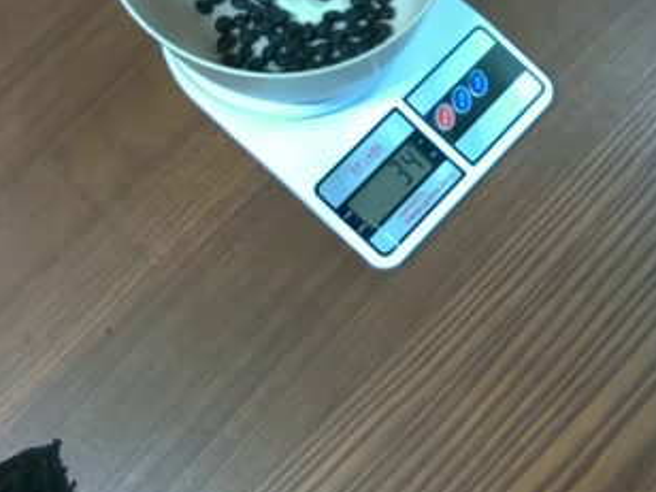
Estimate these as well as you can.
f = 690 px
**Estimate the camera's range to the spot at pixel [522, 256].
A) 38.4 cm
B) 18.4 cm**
A) 38.4 cm

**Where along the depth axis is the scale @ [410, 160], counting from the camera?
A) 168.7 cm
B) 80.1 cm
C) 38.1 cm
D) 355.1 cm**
C) 38.1 cm

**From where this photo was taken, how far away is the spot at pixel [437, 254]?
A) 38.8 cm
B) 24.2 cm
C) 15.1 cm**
A) 38.8 cm

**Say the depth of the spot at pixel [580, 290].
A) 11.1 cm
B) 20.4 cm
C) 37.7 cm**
C) 37.7 cm

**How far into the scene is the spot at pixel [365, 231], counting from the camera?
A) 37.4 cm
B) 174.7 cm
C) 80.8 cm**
A) 37.4 cm

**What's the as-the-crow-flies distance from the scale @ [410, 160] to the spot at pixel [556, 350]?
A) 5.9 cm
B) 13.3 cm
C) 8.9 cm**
B) 13.3 cm

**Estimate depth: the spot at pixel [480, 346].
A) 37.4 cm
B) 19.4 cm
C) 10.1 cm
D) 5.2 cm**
A) 37.4 cm

